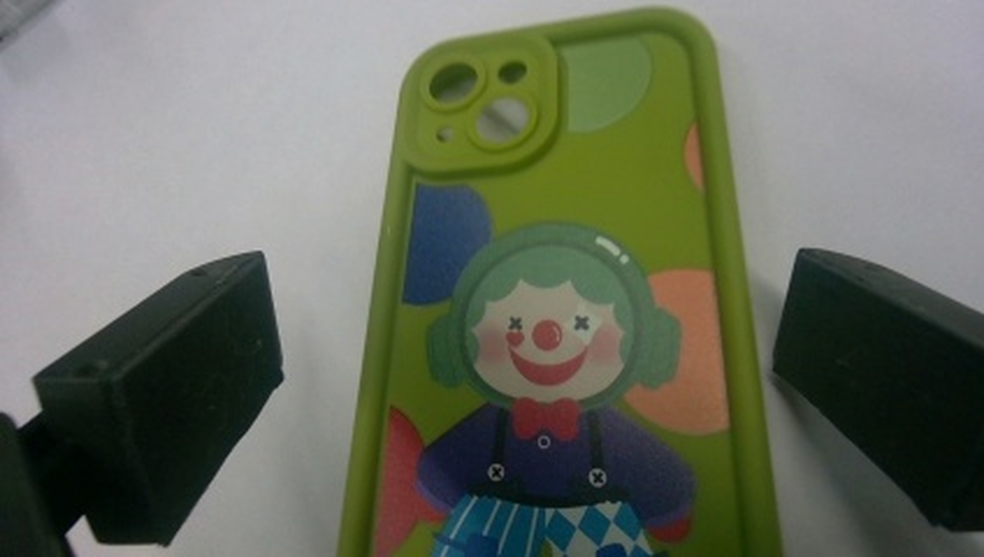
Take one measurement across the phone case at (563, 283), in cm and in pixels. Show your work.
Real span ≈ 7.5 cm
Endpoints: (374, 283), (743, 283)
Span in pixels = 743 − 374 = 369 px
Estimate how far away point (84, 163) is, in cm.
17.2
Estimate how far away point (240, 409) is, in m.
0.08
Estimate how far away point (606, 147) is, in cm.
11.1
